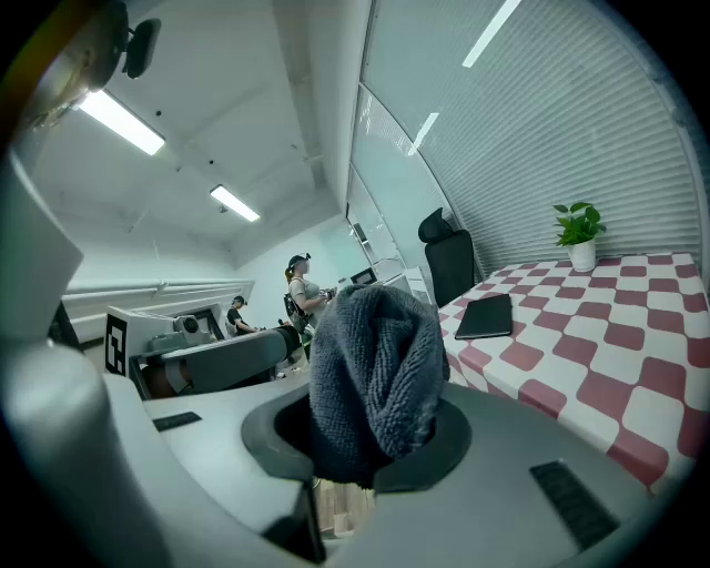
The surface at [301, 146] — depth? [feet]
7.5 feet
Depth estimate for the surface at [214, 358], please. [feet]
0.3 feet
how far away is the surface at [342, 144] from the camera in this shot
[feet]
5.7 feet
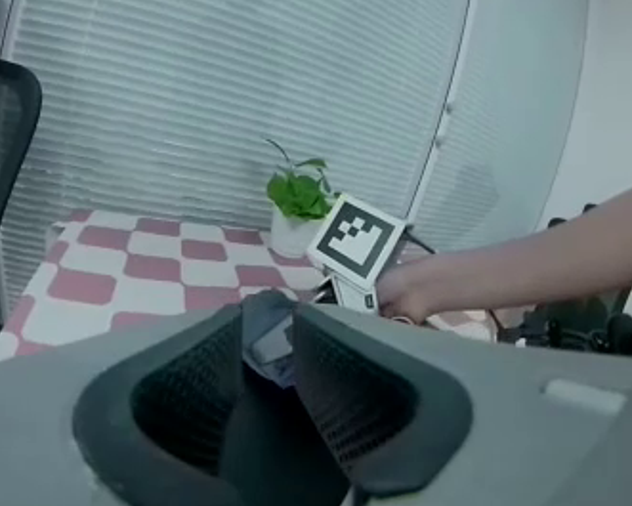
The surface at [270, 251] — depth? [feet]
2.0 feet
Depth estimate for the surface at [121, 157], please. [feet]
1.6 feet
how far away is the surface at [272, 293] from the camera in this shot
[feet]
1.1 feet
